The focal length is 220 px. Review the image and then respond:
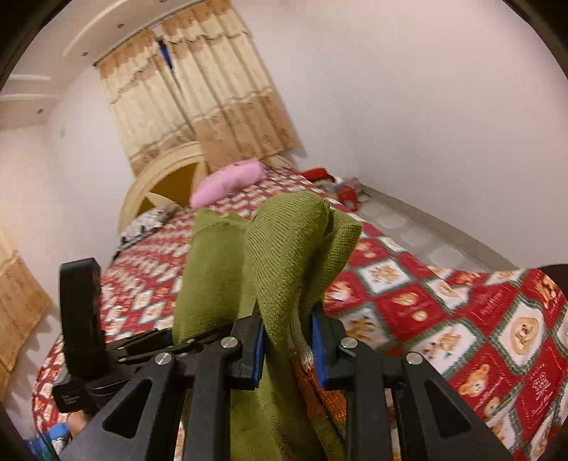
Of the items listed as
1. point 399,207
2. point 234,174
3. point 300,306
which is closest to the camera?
point 300,306

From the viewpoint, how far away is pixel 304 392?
90mm

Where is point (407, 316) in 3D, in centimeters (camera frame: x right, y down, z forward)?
(17.0, 10.0, 26.1)

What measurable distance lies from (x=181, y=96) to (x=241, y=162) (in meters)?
0.867

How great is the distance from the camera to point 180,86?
53.63 inches

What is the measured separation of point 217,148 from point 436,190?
1.662 meters

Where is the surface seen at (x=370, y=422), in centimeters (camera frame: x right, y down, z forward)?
(2.2, 4.6, 3.9)

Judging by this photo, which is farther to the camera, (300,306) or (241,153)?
(241,153)

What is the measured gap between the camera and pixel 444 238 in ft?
3.717

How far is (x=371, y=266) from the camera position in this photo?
1.273ft

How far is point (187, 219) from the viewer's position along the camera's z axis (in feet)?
4.399

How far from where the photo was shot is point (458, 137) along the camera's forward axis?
692 mm

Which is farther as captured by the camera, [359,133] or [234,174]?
[359,133]

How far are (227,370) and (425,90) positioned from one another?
1.253 metres

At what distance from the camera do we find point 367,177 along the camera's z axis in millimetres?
1861

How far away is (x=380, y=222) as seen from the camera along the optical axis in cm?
158.7

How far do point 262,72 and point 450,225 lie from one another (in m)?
1.857

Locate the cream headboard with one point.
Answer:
(160, 181)
